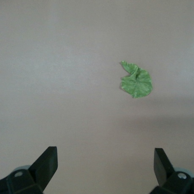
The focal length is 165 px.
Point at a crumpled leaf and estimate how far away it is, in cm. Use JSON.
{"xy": [136, 80], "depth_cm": 59.4}
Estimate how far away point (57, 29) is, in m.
0.58
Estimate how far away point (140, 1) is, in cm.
58.6
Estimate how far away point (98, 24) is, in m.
0.59
